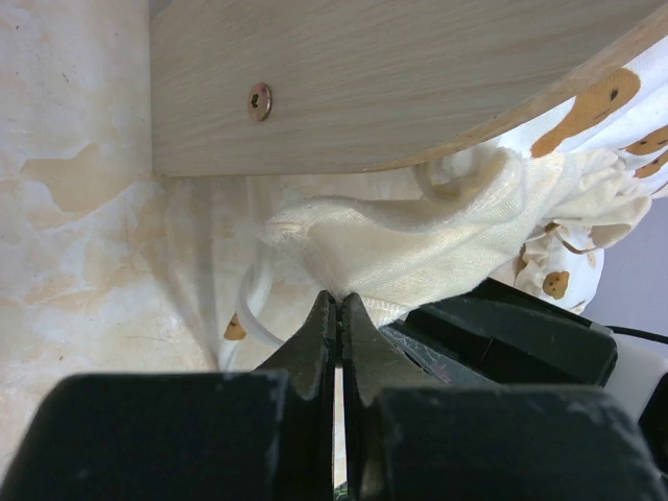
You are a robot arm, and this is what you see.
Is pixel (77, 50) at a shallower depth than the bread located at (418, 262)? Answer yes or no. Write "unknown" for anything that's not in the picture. unknown
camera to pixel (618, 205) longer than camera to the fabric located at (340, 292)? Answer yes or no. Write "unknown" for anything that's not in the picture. Yes.
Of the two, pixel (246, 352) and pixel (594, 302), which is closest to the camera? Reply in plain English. That's pixel (246, 352).
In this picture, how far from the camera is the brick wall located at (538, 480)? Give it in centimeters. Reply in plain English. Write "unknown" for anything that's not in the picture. unknown
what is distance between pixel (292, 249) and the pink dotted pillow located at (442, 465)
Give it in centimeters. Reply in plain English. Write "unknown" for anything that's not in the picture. unknown
